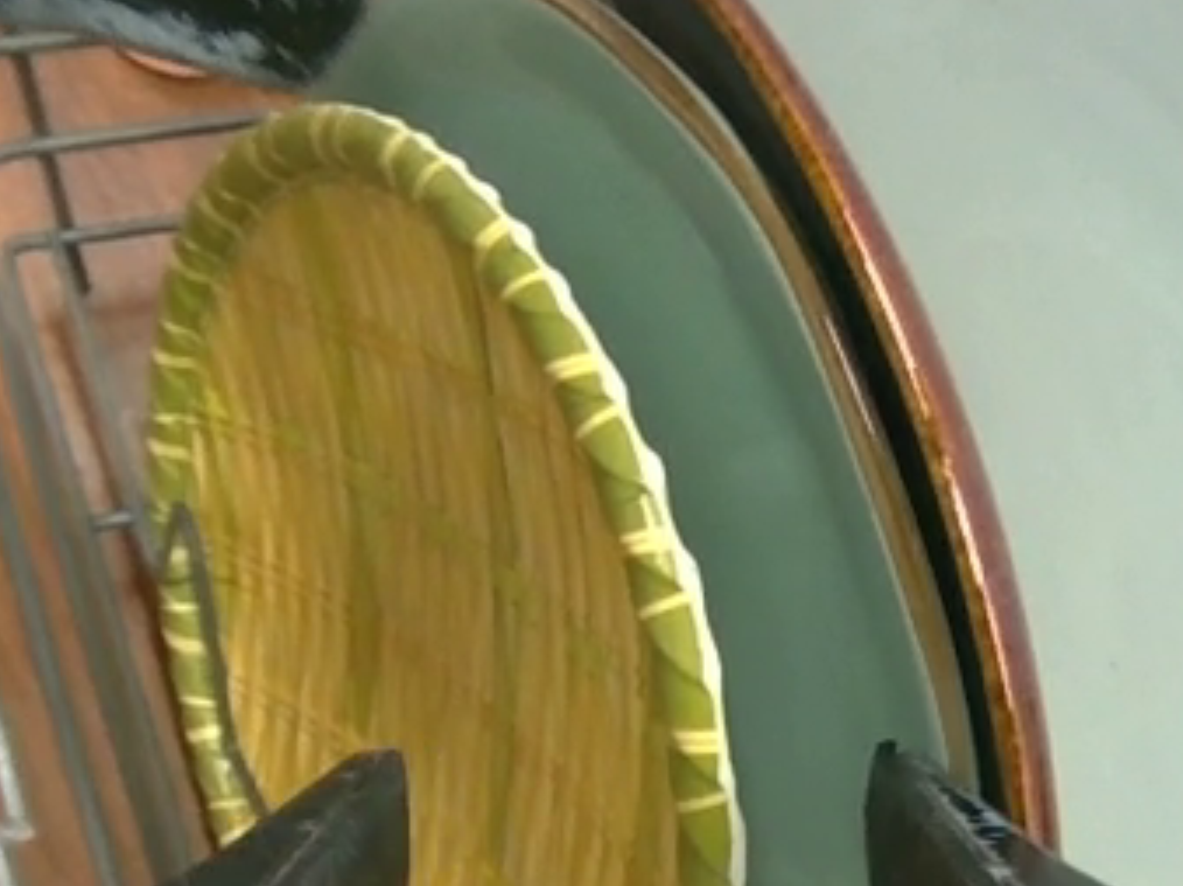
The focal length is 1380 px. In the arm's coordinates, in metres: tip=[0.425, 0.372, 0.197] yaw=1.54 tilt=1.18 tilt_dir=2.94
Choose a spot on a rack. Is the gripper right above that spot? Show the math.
Rack: pixel (85, 548)
Spot straight below the gripper: (497, 827)
Error right in the picture ≈ -0.060 m
Error up in the picture ≈ 0.070 m
Picture right, in the arm's axes = (cos(yaw), sin(yaw)) = (cos(1.54), sin(1.54)) = (0.031, 1.000)
Picture up, in the arm's axes = (-sin(yaw), cos(yaw)) = (-1.000, 0.031)
Move = error right × picture right + error up × picture up = -0.060 × (0.031, 1.000) + 0.070 × (-1.000, 0.031) = (-0.072, -0.058) m
Goal = tip + move = (0.425, 0.372) + (-0.072, -0.058) = (0.353, 0.314) m
Distance to move = √((-0.072)² + (-0.058)²) = 0.092 m
Lined up (within 0.02 m)? 0.092 ≥ 0.02, so no
